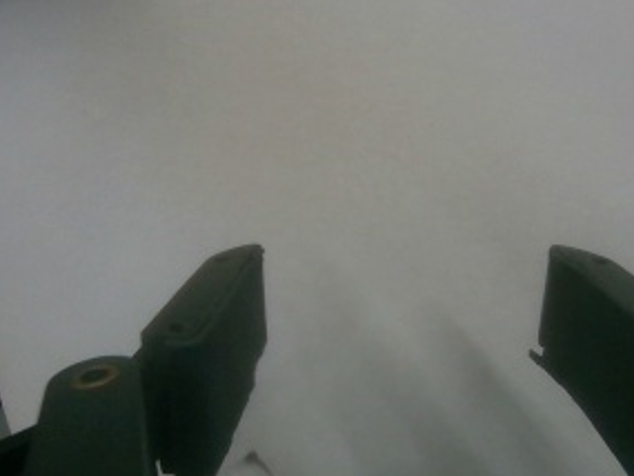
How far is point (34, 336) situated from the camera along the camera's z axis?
15.8 centimetres

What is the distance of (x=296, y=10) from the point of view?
0.22 meters

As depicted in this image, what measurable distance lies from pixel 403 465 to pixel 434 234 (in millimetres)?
72

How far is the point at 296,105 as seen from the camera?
19.5cm

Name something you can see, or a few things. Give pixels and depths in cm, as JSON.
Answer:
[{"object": "bare white table", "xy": [390, 121], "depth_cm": 18.6}]

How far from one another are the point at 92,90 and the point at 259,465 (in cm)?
16.9

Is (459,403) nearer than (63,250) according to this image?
Yes

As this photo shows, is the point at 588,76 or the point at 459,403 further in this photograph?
the point at 588,76

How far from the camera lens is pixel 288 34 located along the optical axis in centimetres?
21.4

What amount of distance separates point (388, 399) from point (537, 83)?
0.14m

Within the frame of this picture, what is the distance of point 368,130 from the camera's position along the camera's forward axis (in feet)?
0.61

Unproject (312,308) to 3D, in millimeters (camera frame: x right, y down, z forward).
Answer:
(-1, 22, 150)

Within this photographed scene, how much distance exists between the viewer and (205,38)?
0.22m

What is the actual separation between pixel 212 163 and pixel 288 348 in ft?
0.26

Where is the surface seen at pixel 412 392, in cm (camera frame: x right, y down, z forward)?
(2.7, 4.4, 13.4)

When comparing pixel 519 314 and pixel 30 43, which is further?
pixel 30 43

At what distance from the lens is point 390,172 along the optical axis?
6.85 inches

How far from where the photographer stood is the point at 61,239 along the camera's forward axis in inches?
6.93
